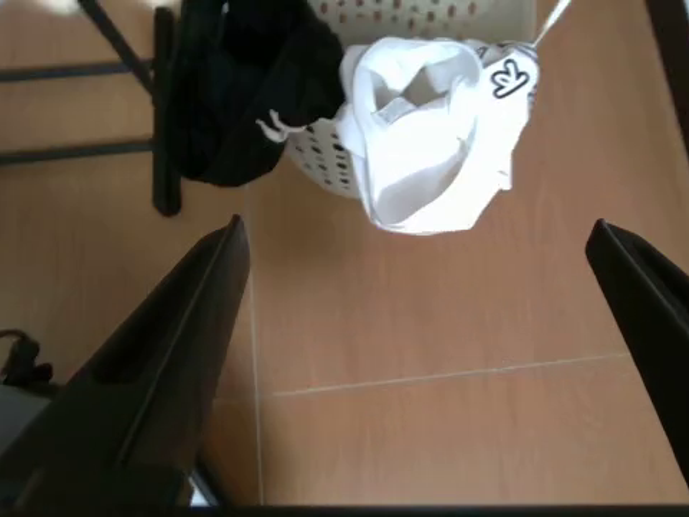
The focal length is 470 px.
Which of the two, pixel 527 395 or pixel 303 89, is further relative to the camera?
pixel 527 395

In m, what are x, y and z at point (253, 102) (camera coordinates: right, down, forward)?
(-0.088, -0.153, 0.466)

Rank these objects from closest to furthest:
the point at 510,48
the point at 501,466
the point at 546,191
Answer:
the point at 510,48
the point at 501,466
the point at 546,191

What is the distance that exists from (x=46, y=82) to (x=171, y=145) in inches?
22.14

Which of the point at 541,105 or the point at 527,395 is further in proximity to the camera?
the point at 541,105

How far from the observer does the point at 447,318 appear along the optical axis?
76.9 centimetres

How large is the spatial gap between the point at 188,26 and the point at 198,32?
0.011 meters

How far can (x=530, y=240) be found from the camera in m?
0.801

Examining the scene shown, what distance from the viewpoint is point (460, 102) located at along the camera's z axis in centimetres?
46.6

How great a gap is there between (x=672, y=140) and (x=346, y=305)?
0.703 m

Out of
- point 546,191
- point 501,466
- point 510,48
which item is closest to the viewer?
point 510,48

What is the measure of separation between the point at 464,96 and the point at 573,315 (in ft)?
1.565

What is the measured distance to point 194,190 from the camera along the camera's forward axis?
84.8 cm

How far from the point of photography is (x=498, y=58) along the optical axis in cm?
47.3

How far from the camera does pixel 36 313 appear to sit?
0.801 meters

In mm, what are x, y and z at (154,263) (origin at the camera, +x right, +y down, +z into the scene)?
(-318, 9, 817)

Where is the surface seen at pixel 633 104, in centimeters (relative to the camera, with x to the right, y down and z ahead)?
(57.1, -30.5, 86.8)

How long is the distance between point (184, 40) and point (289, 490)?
616 millimetres

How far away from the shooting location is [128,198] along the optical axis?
84.9cm

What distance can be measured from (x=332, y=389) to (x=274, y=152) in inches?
15.49

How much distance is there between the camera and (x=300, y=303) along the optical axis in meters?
0.786

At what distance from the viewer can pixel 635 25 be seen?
913 mm
